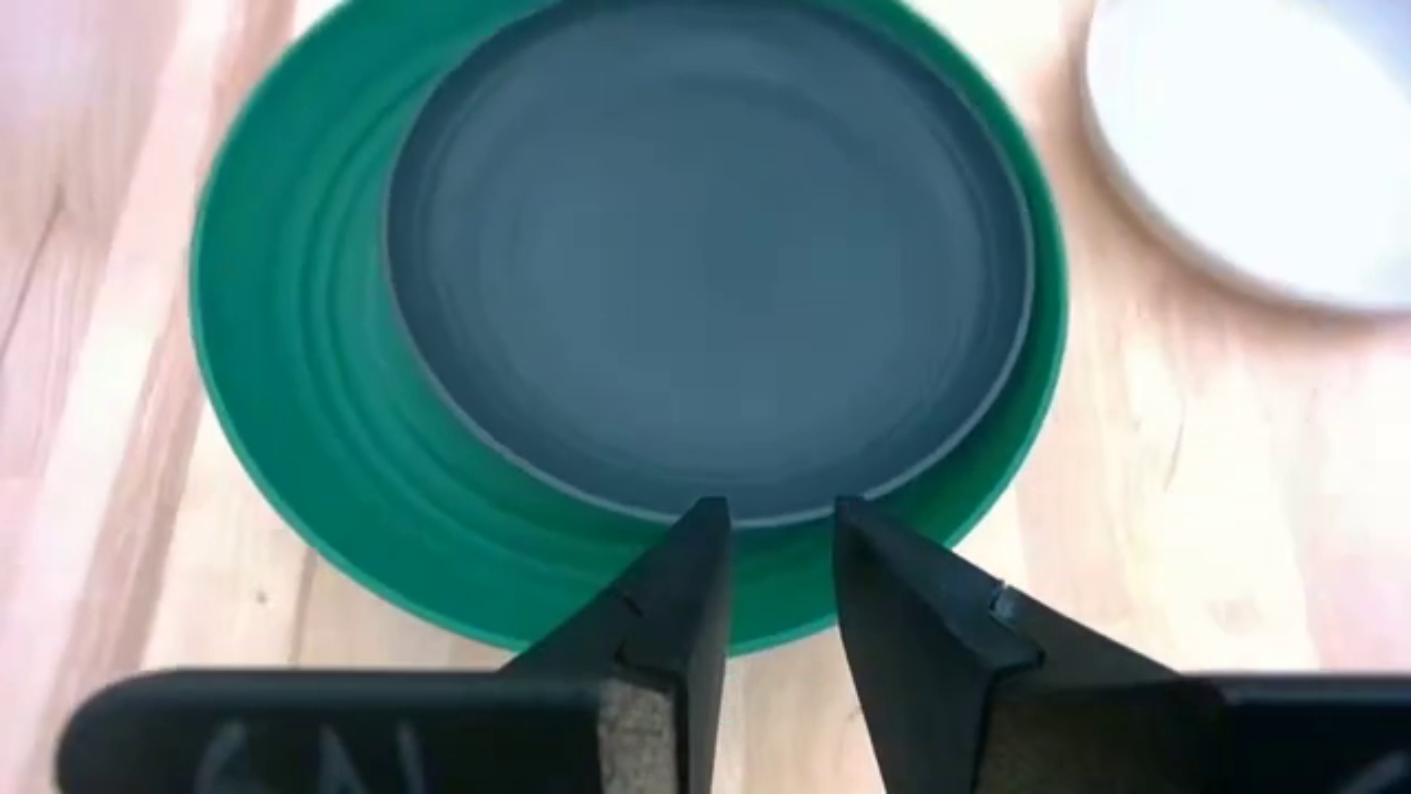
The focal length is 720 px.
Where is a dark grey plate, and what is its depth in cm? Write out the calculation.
Pixel: (713, 245)
Opposite edges: (389, 263), (1032, 263)
Size in the image = 1032 - 389 = 643 px
Actual size ~ 18.9 cm
Distance from the camera = focal length * actual size / size in the image = 720 * 18.9 / 643 = 21.2 cm
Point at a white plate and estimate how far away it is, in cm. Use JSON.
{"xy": [1246, 91], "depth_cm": 30.0}
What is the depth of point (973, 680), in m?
0.061
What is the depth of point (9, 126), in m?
0.272
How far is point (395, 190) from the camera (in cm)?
20.7
